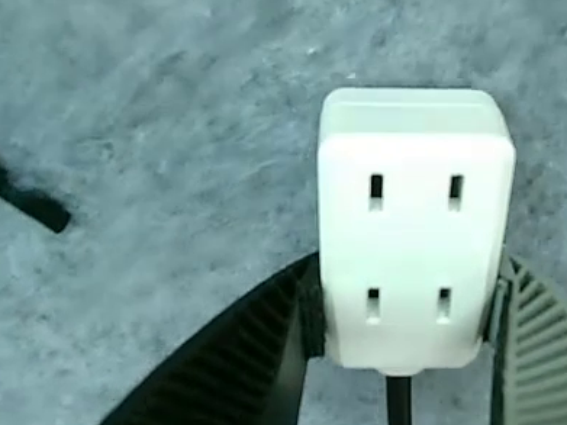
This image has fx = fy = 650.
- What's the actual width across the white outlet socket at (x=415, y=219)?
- 31 mm
